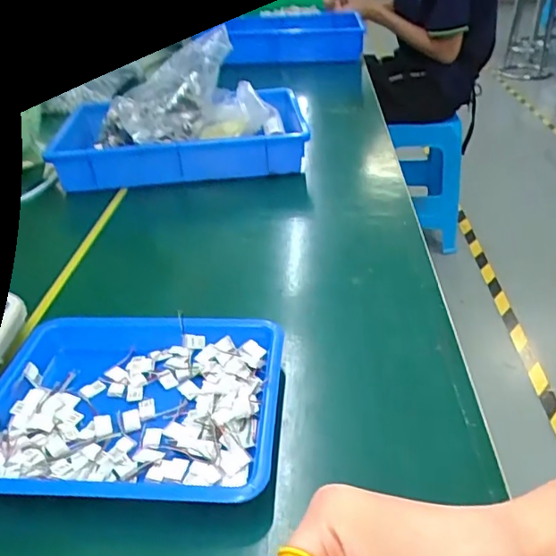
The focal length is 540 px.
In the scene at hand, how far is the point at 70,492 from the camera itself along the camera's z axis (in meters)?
0.331

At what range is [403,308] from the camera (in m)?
0.507

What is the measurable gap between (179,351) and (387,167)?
45.8 cm

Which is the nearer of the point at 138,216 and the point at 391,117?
the point at 138,216

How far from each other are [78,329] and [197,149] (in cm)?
34.5

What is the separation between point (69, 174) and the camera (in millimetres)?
726

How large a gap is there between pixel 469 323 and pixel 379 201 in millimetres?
1089

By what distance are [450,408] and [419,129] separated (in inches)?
61.16

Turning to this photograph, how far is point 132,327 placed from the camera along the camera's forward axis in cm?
46.7

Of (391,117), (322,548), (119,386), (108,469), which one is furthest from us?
(391,117)

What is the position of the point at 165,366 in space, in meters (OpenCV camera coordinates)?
(-0.093, 0.073, 0.446)

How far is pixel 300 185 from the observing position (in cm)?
77.2

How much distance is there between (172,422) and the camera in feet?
1.291

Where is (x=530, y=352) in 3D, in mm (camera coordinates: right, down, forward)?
(722, 213, 1538)

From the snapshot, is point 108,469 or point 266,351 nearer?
point 108,469

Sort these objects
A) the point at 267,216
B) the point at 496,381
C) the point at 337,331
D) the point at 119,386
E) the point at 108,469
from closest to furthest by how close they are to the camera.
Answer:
the point at 108,469
the point at 119,386
the point at 337,331
the point at 267,216
the point at 496,381

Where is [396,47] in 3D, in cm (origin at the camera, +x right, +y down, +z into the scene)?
(40.4, -78.4, 183.4)

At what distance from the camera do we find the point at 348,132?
918 mm

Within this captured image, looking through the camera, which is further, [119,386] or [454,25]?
[454,25]

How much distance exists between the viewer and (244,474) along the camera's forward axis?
354 mm

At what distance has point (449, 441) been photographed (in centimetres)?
38.0

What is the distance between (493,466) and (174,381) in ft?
0.796

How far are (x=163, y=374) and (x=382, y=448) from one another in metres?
0.182
